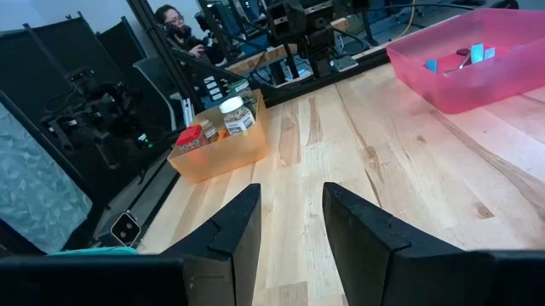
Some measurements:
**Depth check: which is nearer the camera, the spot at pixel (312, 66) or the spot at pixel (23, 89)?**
the spot at pixel (312, 66)

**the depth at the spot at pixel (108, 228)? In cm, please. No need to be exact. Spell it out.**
forty-one centimetres

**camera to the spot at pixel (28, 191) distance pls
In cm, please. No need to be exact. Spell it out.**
one hundred ninety centimetres

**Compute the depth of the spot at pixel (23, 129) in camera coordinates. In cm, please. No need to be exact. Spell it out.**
two hundred four centimetres

